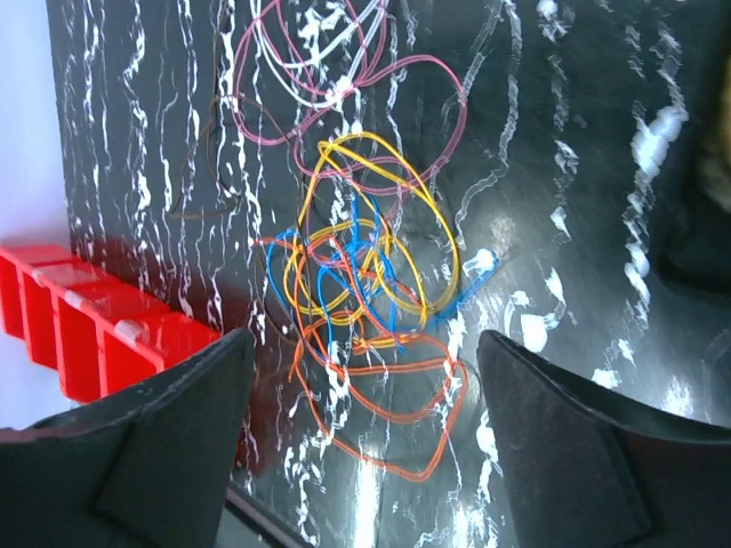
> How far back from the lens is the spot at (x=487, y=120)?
9.6 in.
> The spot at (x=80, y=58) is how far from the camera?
21.4 in.
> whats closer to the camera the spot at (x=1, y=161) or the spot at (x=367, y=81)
The spot at (x=367, y=81).
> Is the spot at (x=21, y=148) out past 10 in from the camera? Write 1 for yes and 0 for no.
1
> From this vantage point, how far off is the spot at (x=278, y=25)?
13.0 in.
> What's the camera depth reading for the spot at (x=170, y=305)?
19.6 in.
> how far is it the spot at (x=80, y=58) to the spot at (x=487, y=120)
21.5 in.
